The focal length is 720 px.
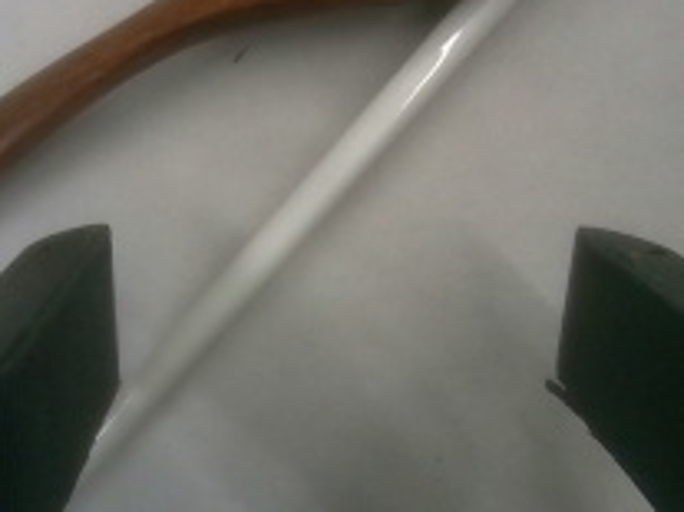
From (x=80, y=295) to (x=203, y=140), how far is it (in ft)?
0.146

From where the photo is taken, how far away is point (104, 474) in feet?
0.374

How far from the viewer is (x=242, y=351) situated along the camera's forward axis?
0.117 metres

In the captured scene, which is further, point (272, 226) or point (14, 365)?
point (272, 226)

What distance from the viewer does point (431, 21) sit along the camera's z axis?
0.399 ft

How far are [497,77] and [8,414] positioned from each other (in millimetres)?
92

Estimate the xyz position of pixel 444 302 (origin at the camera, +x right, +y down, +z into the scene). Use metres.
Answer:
(0.016, 0.007, 0.120)

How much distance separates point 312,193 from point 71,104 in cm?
4.1

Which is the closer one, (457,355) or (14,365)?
(14,365)

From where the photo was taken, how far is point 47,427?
0.239ft

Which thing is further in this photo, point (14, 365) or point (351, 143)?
point (351, 143)

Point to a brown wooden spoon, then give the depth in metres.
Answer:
[120,37], 0.106 metres

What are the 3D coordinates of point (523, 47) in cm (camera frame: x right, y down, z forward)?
(3.0, -3.5, 12.3)

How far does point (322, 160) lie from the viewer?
0.119 m

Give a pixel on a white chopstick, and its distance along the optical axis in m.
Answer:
[318,199], 0.118 m

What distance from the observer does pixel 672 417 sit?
0.079m

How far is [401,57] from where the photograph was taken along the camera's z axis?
121 millimetres

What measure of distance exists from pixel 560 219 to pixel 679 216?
0.020 meters

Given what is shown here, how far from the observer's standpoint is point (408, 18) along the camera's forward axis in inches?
4.77
